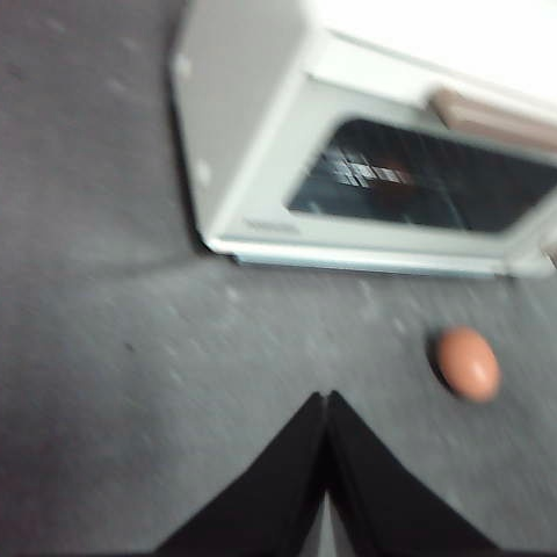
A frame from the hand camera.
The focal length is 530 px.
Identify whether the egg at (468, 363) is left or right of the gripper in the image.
right
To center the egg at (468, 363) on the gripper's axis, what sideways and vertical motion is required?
110mm right and 137mm down
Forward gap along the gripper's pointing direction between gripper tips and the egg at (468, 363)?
roughly 261mm
